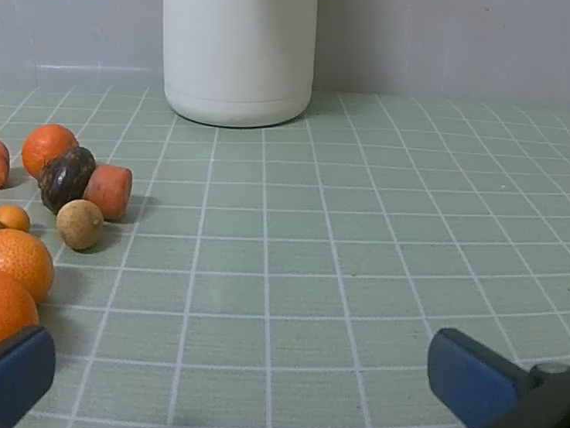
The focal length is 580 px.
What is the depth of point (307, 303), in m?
0.267
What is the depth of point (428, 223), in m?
0.336
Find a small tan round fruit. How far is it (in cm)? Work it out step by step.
Pixel: (79, 224)
Edge pixels: (69, 202), (91, 246)
Size in pixels = sqrt((91 - 69)^2 + (246 - 202)^2) = 49 px
True size: about 2.6 cm
Distance = focal length * true size / size in pixels = 580 * 2.6 / 49 = 30.8 cm
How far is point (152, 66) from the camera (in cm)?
57.6
